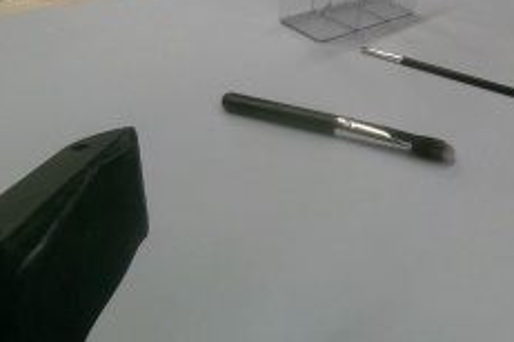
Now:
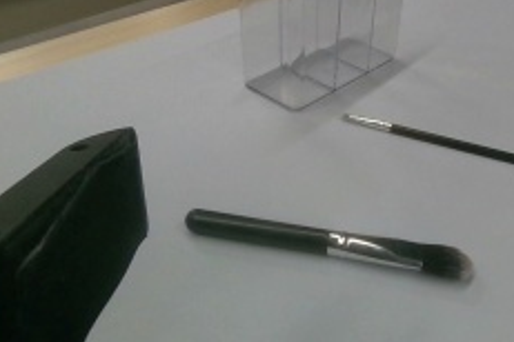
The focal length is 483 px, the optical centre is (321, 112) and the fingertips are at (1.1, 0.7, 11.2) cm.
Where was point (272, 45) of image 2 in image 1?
out of view
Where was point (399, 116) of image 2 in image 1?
[411, 53]
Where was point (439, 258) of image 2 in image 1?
[427, 144]
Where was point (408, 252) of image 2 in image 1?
[402, 137]
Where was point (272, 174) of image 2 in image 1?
[296, 81]
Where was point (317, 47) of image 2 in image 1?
out of view
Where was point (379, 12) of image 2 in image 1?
out of view
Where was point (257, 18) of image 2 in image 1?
out of view
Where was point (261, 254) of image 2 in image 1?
[280, 130]
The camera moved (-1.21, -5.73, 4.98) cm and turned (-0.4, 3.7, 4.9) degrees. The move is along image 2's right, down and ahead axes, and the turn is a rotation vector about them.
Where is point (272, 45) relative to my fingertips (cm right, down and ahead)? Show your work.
In image 1: out of view, so can't triangulate
Estimated depth ≈ 32.6 cm
Right of the camera = (x - centre x) * depth / focal length = (272 - 321) * 32.6 / 483 = -3.3 cm
Down from the camera = (y - centre y) * depth / focal length = (45 - 112) * 32.6 / 483 = -4.5 cm
Offset = (right, down, depth) - fingertips = (-3.3, -4.5, 32.6) - (1.1, 0.7, 11.2) = (-4.4, -5.2, 21.4) cm
Between the fingers? no
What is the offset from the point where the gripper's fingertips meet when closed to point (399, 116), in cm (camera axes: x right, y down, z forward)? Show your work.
In image 1: (411, 53)
Lens distortion: small
With the camera's turn undone = (411, 53) rotated by (0.4, -3.7, -4.9) degrees = (374, 44)
Disparity in y = 44 - 116 = -72 px
Pixels from centre = 44 - 112 = -68 px
Depth = (focal length * move down - pixels from centre * move ahead) / disparity = (483 * (-5.73) - (-68) * 4.98) / (-72) = (-2767.59 - (-338.64)) / (-72) = -2428.95 / (-72) = 33.7 cm
Right of the camera = (x - centre x) * depth / focal length = (399 - 321) * 33.7 / 483 = 5.4 cm
Down from the camera = (y - centre y) * depth / focal length = (116 - 112) * 33.7 / 483 = 0.3 cm
Offset = (right, down, depth) - fingertips = (5.4, 0.3, 33.7) - (1.1, 0.7, 11.2) = (4.3, -0.4, 22.5) cm
Between the fingers? no
